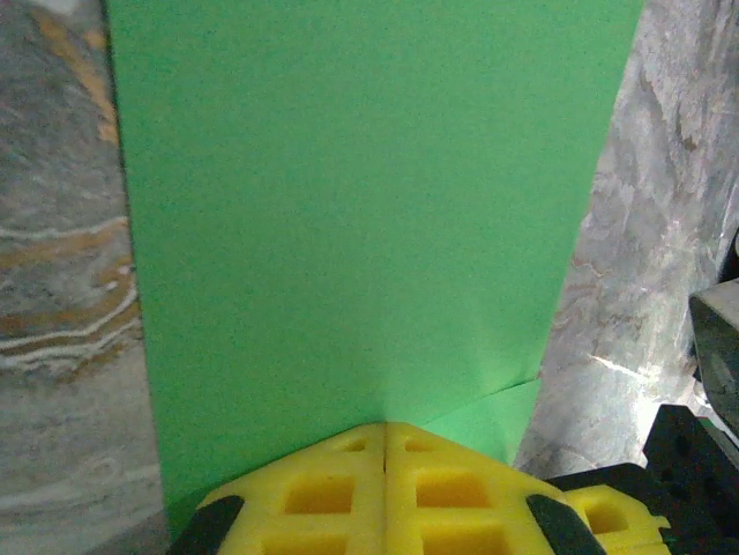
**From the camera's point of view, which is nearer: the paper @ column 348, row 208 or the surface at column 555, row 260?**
The paper @ column 348, row 208

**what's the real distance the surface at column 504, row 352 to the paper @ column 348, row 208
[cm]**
7.0 cm

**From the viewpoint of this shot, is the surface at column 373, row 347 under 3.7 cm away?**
No

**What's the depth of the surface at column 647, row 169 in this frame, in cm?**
15.2 cm

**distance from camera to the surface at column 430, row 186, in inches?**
3.1 in

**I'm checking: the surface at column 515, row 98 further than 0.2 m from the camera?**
No

